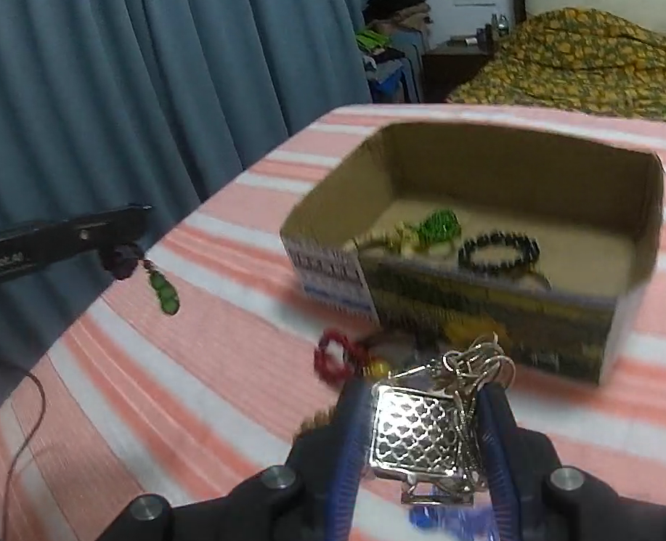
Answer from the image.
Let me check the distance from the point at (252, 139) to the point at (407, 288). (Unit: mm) Approx. 1616 mm
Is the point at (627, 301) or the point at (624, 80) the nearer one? The point at (627, 301)
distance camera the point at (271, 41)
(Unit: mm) Approx. 1688 mm
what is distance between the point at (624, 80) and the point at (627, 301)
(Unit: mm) Approx. 1710 mm
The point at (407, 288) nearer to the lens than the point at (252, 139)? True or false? True
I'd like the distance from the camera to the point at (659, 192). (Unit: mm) Approx. 267 mm
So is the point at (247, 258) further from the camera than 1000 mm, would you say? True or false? False
